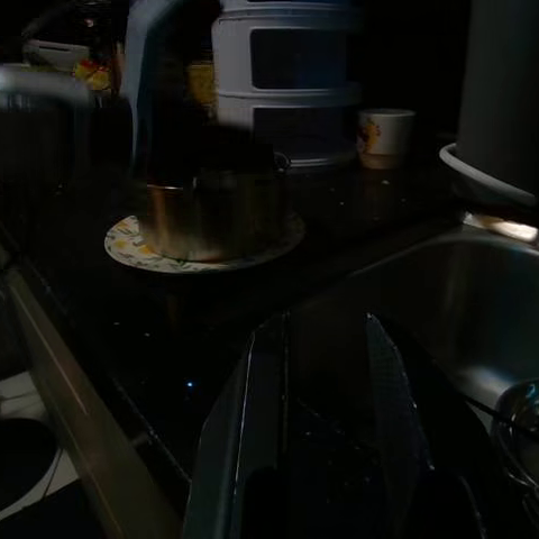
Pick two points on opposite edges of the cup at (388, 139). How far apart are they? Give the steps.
Actual span: about 7.7 cm
Opposite edges: (357, 139), (408, 139)
Span in the image = 408 - 357 = 51 px
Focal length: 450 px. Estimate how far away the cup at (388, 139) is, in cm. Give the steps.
Distance = focal length * actual span / span in the image = 450 * 7.7 / 51 = 67.9 cm
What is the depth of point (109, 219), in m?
0.509
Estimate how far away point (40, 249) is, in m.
0.439
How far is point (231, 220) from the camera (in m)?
0.382
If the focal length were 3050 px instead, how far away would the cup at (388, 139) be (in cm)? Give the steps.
Distance = focal length * actual span / span in the image = 3050 * 7.7 / 51 = 460.5 cm
